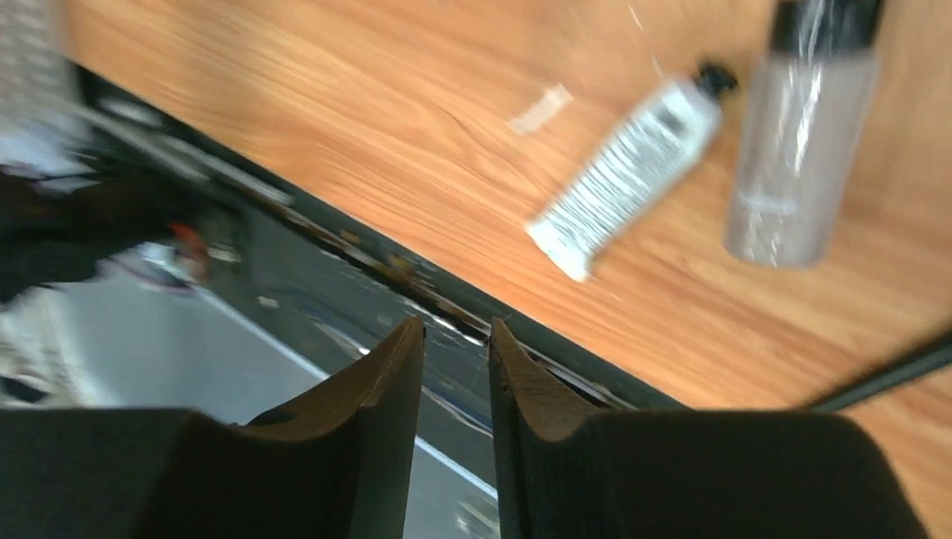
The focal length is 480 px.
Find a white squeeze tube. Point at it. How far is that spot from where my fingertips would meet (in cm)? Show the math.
Where the fingertips would meet: pixel (451, 330), depth: about 14.9 cm
White squeeze tube: pixel (656, 146), depth: about 19.6 cm
Ahead = object depth - fingertip depth = 19.6 - 14.9 = 4.7 cm
Right of the fingertips: about 8.1 cm
Down from the fingertips: about -6.8 cm
Distance = sqrt(ahead^2 + right^2 + down^2) = sqrt(4.7^2 + 8.1^2 + (-6.8)^2) = 11.6 cm
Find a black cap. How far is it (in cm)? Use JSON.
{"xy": [821, 27], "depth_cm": 14.4}
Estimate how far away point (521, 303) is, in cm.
28.1
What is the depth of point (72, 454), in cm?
3.2
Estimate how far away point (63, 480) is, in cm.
3.1
